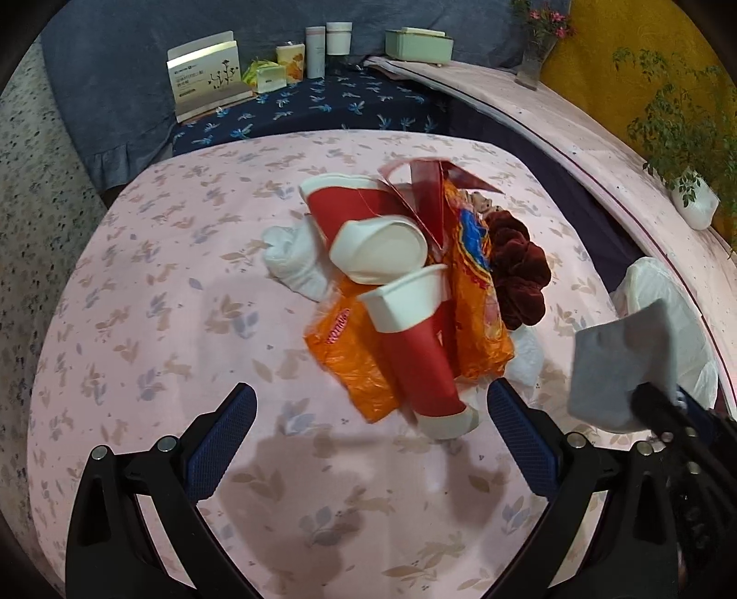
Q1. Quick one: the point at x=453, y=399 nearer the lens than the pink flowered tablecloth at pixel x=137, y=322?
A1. yes

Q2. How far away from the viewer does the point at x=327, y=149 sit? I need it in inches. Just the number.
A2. 13.2

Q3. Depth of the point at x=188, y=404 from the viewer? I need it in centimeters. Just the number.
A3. 16.0

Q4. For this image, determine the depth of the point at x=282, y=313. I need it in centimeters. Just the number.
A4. 20.4

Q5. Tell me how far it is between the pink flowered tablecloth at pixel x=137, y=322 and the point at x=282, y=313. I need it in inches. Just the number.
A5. 5.6

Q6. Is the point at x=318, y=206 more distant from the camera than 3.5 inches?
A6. yes

